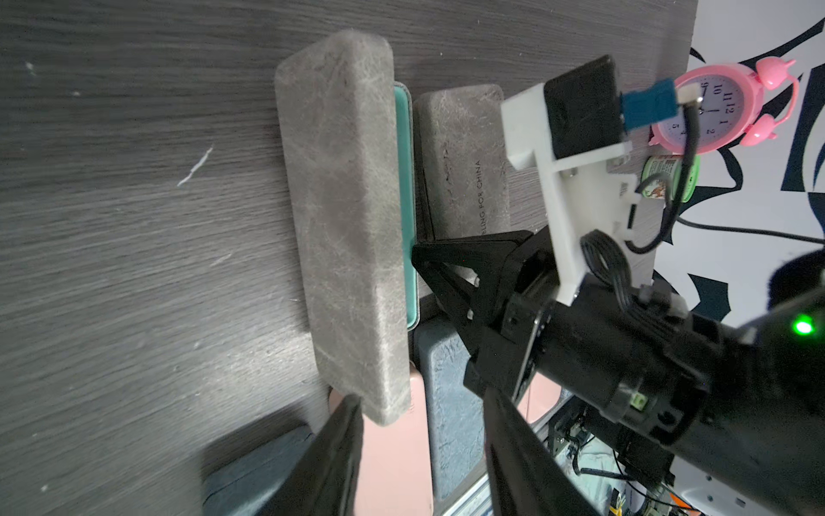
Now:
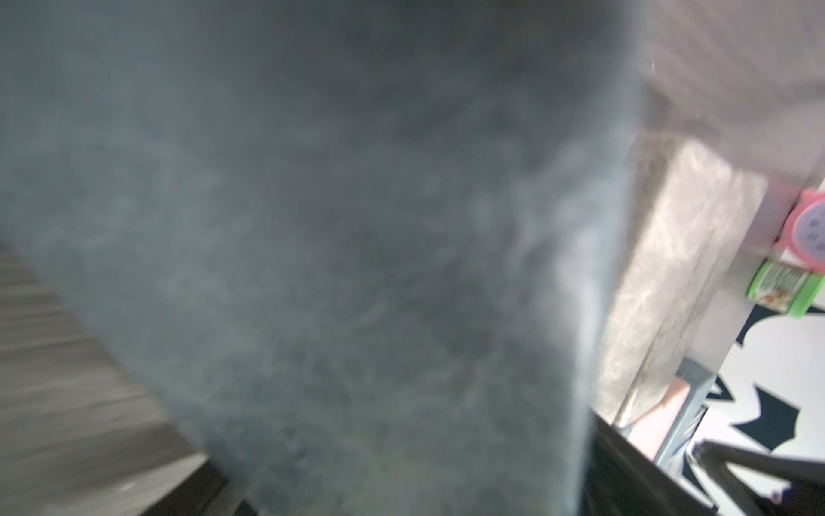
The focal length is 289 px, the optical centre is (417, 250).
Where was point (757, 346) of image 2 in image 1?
[680, 244]
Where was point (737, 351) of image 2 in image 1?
[667, 247]
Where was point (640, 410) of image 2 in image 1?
hidden
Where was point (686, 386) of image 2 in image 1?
hidden
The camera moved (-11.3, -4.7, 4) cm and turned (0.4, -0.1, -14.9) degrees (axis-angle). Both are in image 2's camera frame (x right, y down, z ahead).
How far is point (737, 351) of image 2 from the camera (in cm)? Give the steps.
Same point in image 1: (667, 247)
Lens distortion: small
With the camera's turn undone = (667, 247) rotated by (-0.4, 0.1, 14.9) degrees = (660, 314)
Parallax in x = 660 - 737 = -77 px
Pixels from centre = 660 - 417 = 243 px
Depth = (focal length * move right - pixels from centre * move ahead) / parallax = (289 * (-11.3) - 243 * 4) / (-77) = (-3265.7 - 972) / (-77) = -4237.7 / (-77) = 55.0 cm
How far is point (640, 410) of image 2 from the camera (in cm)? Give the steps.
Same point in image 1: hidden, so can't triangulate
Estimated depth: about 19.2 cm
